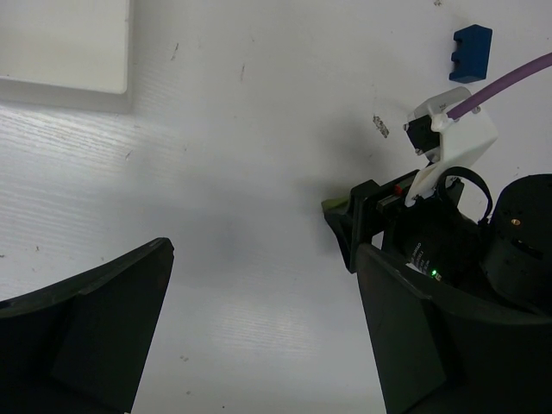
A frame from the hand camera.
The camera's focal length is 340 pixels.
Which direction, left or right, would the blue block at column 470, row 58 travel in this view if relocated farther from the gripper on the same side?
right
Is the blue block at column 470, row 58 inside a full-height crop that spans from the image's right edge to the gripper?
yes
